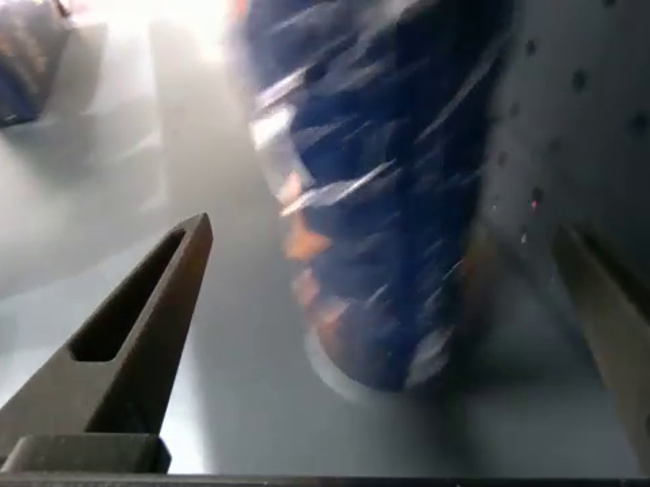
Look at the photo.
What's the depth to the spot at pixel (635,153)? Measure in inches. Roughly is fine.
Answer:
It's roughly 5 in from the lens.
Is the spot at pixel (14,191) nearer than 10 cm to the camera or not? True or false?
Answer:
False
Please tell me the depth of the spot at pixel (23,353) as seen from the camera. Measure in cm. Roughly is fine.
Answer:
22 cm or so.
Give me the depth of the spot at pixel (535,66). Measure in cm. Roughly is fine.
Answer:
Estimated at 14 cm.
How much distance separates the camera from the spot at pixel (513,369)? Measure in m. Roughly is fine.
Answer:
Around 0.19 m.
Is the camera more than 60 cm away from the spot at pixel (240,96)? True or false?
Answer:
False
